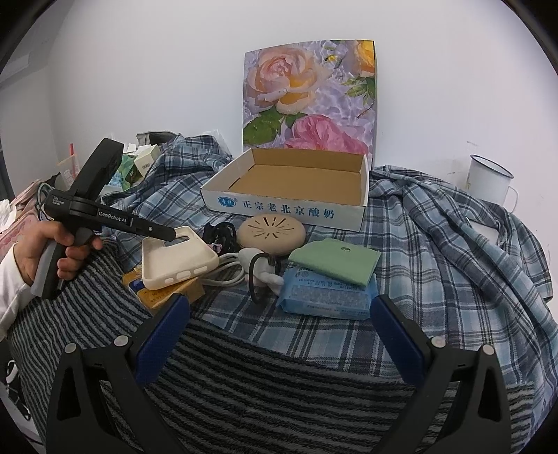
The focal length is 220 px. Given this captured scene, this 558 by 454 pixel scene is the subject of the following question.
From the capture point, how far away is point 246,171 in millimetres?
424

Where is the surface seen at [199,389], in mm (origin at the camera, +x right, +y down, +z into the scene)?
(-55, 109, 113)

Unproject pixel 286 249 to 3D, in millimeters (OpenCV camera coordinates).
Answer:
(9, 17, 224)

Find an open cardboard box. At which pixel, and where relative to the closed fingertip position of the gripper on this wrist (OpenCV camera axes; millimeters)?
(296, 182), offset (32, -127, 241)

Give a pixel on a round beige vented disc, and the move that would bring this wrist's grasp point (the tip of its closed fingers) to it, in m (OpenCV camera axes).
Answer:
(270, 234), offset (-0.009, -0.035, 0.109)

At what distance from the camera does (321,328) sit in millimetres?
163

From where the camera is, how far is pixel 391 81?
31.5 cm

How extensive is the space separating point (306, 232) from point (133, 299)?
0.216 meters

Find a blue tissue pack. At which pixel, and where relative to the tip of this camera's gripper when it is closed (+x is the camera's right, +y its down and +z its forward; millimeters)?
[324,297], offset (35, 13, 29)

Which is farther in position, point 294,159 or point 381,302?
point 294,159

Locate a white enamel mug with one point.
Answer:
(488, 182)

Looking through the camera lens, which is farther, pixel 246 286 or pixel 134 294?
pixel 246 286

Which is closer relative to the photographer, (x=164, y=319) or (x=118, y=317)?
(x=164, y=319)

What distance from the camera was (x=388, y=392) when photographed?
0.329 feet

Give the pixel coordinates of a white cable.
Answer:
(223, 274)

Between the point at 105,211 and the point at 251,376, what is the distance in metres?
0.204

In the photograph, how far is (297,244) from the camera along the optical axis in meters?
0.229

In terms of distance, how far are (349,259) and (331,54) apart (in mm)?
402

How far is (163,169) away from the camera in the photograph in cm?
43.3

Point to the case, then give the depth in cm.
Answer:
[178, 258], 19.7 cm

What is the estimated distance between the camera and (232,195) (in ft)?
0.949

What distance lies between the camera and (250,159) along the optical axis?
0.433 meters

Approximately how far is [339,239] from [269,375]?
0.582 ft
